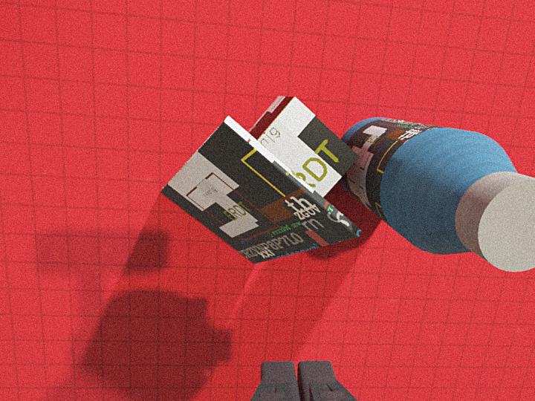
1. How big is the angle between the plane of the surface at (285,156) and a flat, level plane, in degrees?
0 deg.
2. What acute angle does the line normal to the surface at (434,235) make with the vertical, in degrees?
64 deg.
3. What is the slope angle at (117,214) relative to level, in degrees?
0 deg.
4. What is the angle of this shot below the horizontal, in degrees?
74 deg.
